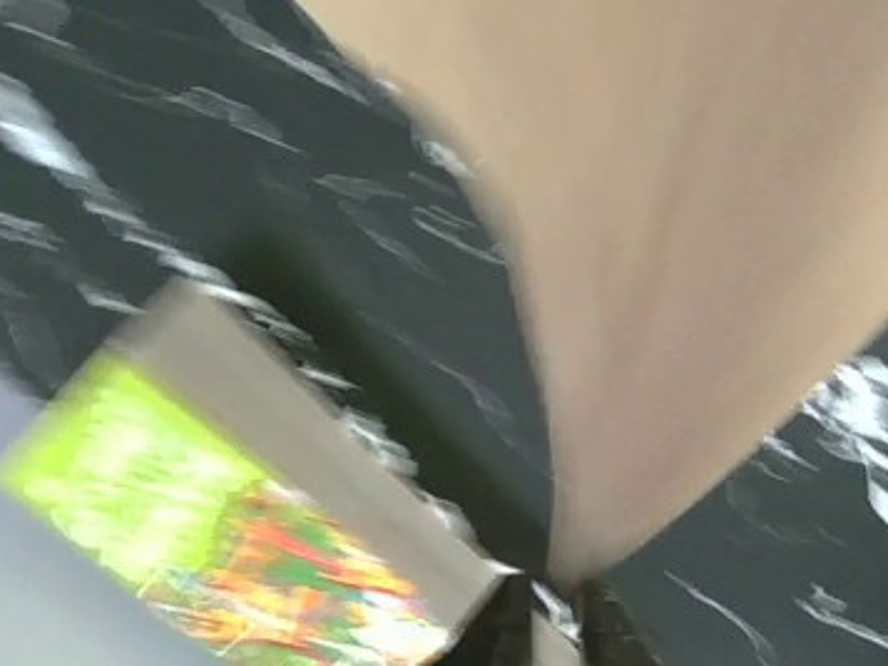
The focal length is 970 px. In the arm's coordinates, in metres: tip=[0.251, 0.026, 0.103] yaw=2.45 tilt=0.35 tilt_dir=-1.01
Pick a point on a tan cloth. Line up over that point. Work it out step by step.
Tan cloth: pixel (754, 100)
Spot straight below the gripper: (702, 283)
Error right in the picture ≈ 0.009 m
Error up in the picture ≈ 0.047 m
Picture right, in the arm's axes = (cos(yaw), sin(yaw)) = (cos(2.45), sin(2.45)) = (-0.770, 0.638)
Picture up, in the arm's axes = (-sin(yaw), cos(yaw)) = (-0.638, -0.770)
Move = error right × picture right + error up × picture up = 0.009 × (-0.770, 0.638) + 0.047 × (-0.638, -0.770) = (-0.037, -0.030) m
Target = tip + move = (0.251, 0.026) + (-0.037, -0.030) = (0.214, -0.004) m
Length of the move = √((-0.037)² + (-0.030)²) = 0.048 m
Lined up already (within 0.02 m)? 0.048 ≥ 0.02, so no
